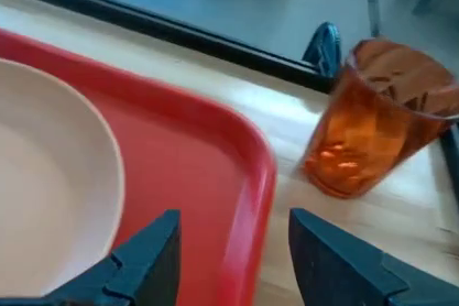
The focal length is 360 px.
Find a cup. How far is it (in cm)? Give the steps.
Position in the image: (375, 117)
Endpoints: (337, 78), (407, 158)
Apparent span = sqrt((407 - 337)**2 + (158 - 78)**2) = 106 px
True span ~ 8.1 cm
Depth = focal length * true span / apparent span = 360 * 8.1 / 106 = 27.5 cm
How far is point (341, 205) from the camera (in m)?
0.321
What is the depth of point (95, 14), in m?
0.406
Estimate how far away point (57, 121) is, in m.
0.269
